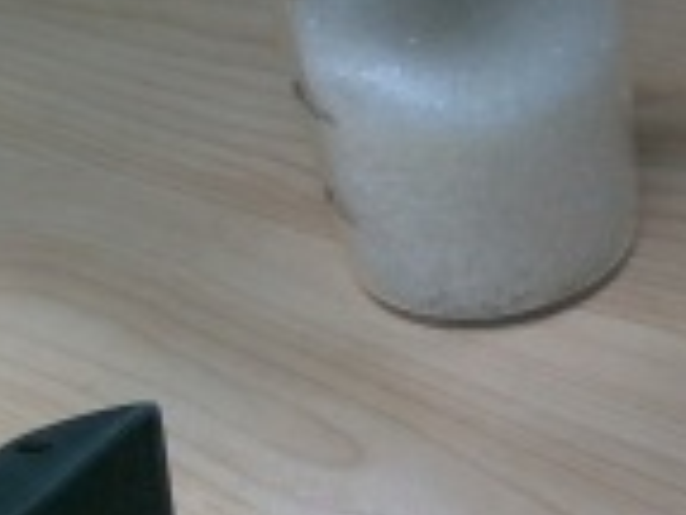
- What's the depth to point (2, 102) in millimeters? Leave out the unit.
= 392
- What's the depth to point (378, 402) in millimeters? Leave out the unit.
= 228
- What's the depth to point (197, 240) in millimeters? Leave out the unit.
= 296
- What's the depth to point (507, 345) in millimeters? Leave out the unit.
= 232
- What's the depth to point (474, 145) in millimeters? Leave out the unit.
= 214
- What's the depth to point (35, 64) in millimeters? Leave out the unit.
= 414
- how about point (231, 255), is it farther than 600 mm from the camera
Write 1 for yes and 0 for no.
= 0
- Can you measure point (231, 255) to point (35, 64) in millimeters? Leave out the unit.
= 164
